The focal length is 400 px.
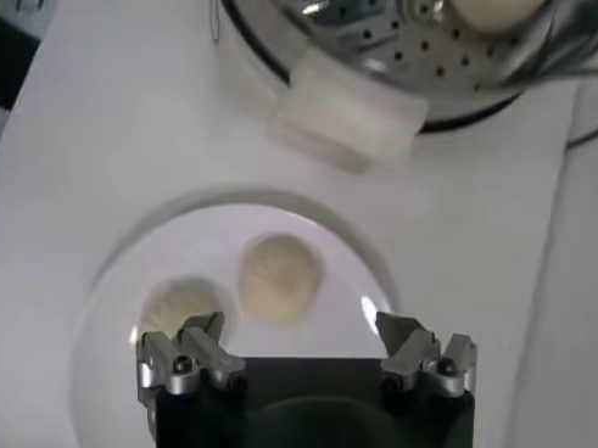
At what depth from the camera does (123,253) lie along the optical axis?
1.194 feet

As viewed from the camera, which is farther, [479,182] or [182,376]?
[479,182]

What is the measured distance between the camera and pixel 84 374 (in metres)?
0.344

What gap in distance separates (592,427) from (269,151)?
17.40 inches

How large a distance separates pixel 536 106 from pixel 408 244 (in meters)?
0.224

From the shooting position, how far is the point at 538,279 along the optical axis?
442 mm

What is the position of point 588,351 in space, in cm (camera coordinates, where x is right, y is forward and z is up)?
(30.7, 43.2, -13.5)

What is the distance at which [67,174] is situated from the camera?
36.1cm

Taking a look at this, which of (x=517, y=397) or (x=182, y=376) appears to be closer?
(x=182, y=376)

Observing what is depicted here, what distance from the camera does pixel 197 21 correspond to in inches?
15.68

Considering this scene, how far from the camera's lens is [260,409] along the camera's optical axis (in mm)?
132

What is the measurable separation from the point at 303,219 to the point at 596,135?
0.366 m

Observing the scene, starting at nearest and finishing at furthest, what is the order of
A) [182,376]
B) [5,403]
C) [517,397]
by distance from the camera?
[182,376] → [5,403] → [517,397]

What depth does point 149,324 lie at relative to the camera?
0.357 metres

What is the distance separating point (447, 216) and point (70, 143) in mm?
383

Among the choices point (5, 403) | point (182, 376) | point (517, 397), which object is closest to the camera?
point (182, 376)

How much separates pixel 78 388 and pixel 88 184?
18.5 centimetres

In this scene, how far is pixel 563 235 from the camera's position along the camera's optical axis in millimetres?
451

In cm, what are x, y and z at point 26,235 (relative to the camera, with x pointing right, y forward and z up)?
(-24.8, 35.0, -1.1)

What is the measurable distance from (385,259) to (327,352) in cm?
10.9

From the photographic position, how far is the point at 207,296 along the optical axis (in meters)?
0.370

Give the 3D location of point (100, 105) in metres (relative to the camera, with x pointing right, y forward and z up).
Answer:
(-0.190, 0.373, 0.114)

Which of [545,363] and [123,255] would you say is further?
[545,363]
